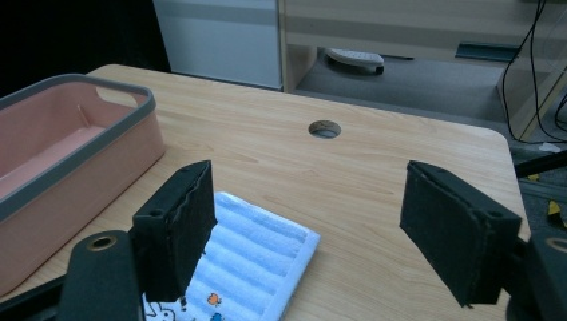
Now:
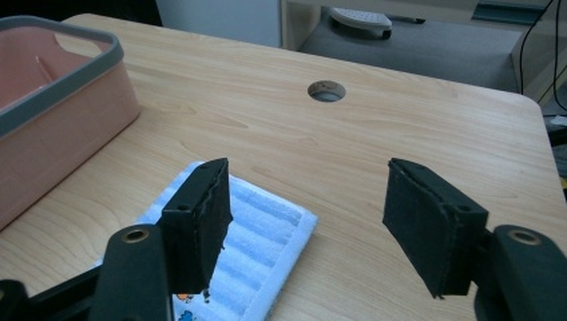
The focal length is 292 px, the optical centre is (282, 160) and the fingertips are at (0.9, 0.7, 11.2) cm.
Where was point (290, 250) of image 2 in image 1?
[299, 263]
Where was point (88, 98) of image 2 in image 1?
[128, 141]
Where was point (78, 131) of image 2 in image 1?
[118, 168]
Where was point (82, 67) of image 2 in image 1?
[126, 117]
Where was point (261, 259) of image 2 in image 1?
[275, 270]
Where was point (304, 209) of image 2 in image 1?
[308, 229]
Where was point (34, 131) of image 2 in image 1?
[88, 169]
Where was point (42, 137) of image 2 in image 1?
[93, 173]
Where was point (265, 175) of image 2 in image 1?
[275, 203]
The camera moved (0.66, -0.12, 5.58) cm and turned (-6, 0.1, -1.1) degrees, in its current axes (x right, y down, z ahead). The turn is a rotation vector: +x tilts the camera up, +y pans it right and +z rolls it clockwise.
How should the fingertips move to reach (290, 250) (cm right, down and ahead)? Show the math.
Match in image 1: (299, 263)
Lens distortion: small
Corrected for the turn = (299, 263) rotated by (6, -0.1, 1.1) degrees = (296, 230)
Shift in y = 230 - 250 = -20 px
Pixels from centre = 230 - 160 = 70 px
Depth = (focal length × move down - pixels from centre × move ahead) / shift = (292 × (-0.12) - 70 × 5.58) / (-20) = (-35.04 - 390.6) / (-20) = -425.64 / (-20) = 21.3 cm
Right of the camera = (x - centre x) × depth / focal length = (290 - 282) × 21.3 / 292 = 0.6 cm
Down from the camera = (y - centre y) × depth / focal length = (250 - 160) × 21.3 / 292 = 6.6 cm
Offset = (right, down, depth) - fingertips = (0.6, 6.6, 21.3) - (0.9, 0.7, 11.2) = (-0.3, 5.9, 10.1) cm
If I closed now, would that point be between the fingertips? no
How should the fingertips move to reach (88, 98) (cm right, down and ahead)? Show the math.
Match in image 1: (128, 141)
Lens distortion: small
Corrected for the turn = (128, 141) rotated by (6, -0.1, 1.1) degrees = (126, 107)
Shift in x = 126 - 88 = 38 px
Pixels from centre = 126 - 282 = -156 px
Depth = (focal length × move right - pixels from centre × move ahead) / shift = (292 × 0.66 - (-156) × 5.58) / 38 = (192.72 - (-870.48)) / 38 = 1063.2 / 38 = 28.0 cm
Right of the camera ≈ -18.9 cm
Down from the camera ≈ -6.0 cm
Offset = (right, down, depth) - fingertips = (-18.9, -6.0, 28.0) - (0.9, 0.7, 11.2) = (-19.8, -6.7, 16.8) cm
If I closed now, would that point be between the fingertips? no
